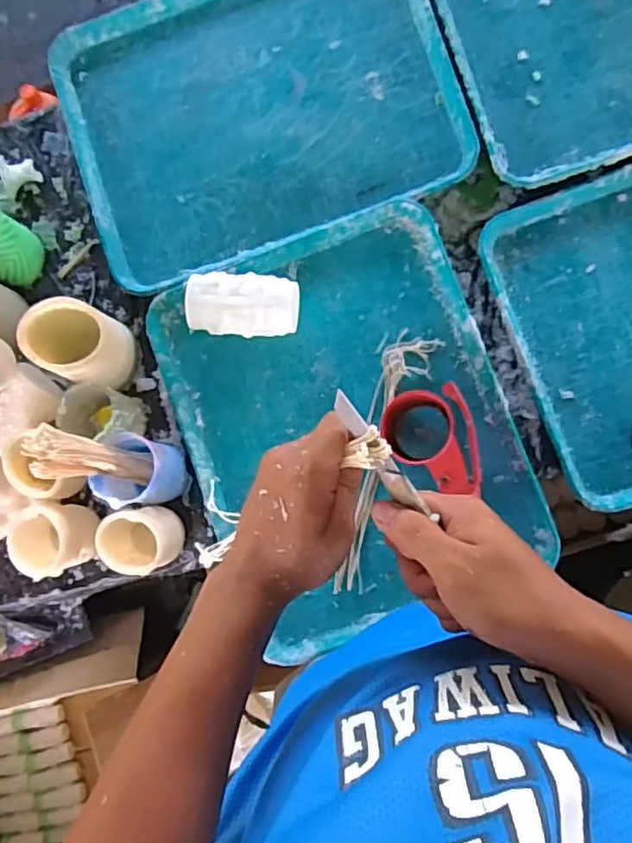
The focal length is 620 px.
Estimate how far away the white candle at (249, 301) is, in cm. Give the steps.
Edges: (184, 304), (300, 307)
Physical size: about 13.1 cm
Size in pixels = sqrt((300 - 184)^2 + (307 - 304)^2) = 116 px
Depth = focal length * physical size / size in pixels = 620 * 13.1 / 116 = 70.0 cm
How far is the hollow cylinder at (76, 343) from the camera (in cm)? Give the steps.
Edges: (21, 318), (135, 367)
Physical size: about 13.8 cm
Size in pixels = sqrt((135 - 21)^2 + (367 - 318)^2) = 124 px
Depth = focal length * physical size / size in pixels = 620 * 13.8 / 124 = 69.0 cm
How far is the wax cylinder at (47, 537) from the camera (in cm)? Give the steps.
Edges: (5, 541), (95, 541)
Physical size: about 9.9 cm
Size in pixels = 95 - 5 = 90 px
Depth = focal length * physical size / size in pixels = 620 * 9.9 / 90 = 68.2 cm
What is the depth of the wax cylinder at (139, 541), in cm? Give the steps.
Edges: (94, 542), (185, 542)
Physical size: about 9.8 cm
Size in pixels = 185 - 94 = 91 px
Depth = focal length * physical size / size in pixels = 620 * 9.8 / 91 = 66.8 cm
